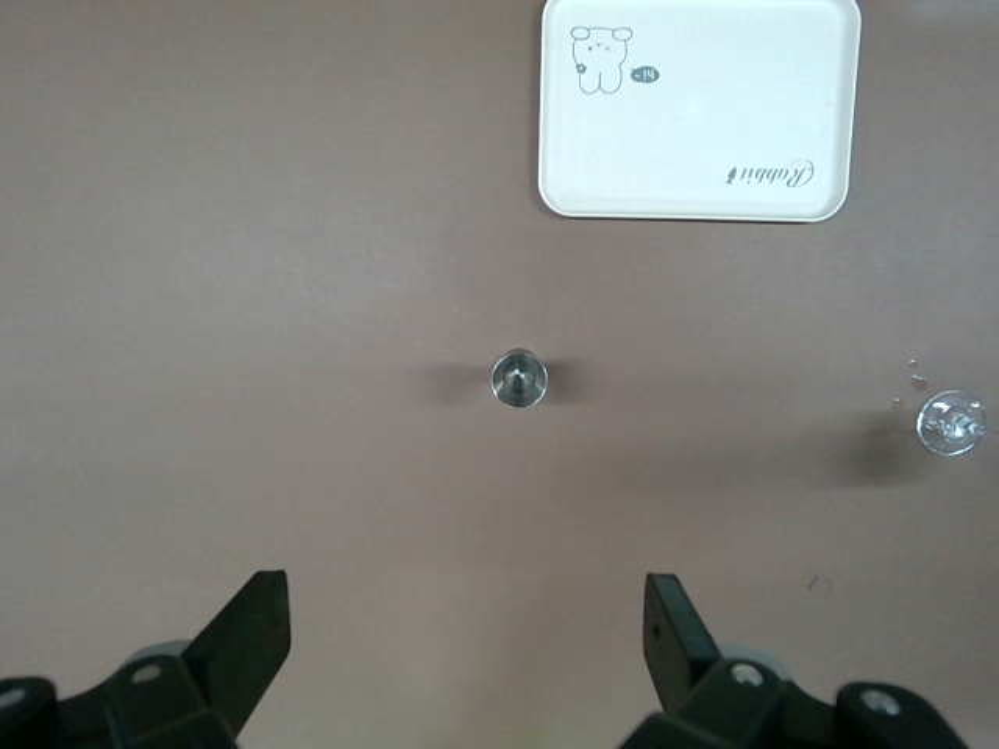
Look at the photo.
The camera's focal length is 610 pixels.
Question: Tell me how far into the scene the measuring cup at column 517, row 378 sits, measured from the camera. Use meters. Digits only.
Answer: 0.616

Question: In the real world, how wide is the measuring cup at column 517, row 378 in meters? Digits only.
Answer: 0.058

